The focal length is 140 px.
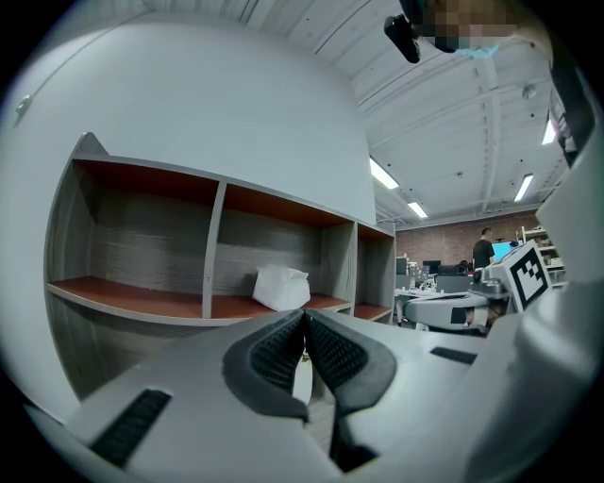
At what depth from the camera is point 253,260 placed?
12.95 inches

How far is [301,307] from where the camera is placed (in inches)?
10.66

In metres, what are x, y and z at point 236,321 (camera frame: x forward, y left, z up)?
(0.180, 0.095, -0.116)

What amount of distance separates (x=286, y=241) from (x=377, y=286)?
1.306 feet

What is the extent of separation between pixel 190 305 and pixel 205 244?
0.13 metres

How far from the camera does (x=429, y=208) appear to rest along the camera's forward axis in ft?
9.71

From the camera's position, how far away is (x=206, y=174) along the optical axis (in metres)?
0.17

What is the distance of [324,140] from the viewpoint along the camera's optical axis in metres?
0.51

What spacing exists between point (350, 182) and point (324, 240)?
0.31 m

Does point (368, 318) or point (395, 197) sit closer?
point (368, 318)

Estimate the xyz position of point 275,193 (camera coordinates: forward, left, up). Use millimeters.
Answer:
(236, 47, 82)

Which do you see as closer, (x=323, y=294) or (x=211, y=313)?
(x=211, y=313)

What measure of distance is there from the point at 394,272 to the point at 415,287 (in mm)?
2035

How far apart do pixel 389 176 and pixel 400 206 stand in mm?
1893

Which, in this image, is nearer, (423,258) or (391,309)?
(391,309)

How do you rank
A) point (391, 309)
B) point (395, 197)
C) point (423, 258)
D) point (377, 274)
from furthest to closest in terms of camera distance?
point (423, 258) > point (395, 197) > point (377, 274) > point (391, 309)

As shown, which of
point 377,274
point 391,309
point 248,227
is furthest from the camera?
point 377,274

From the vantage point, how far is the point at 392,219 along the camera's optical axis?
371.5 cm

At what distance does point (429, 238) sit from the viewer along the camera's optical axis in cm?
330.8

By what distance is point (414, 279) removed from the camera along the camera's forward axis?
1815mm

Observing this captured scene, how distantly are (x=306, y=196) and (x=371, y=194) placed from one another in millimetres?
409

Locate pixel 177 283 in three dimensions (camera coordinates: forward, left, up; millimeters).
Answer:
(230, 254, -86)

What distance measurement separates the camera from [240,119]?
32.9 cm
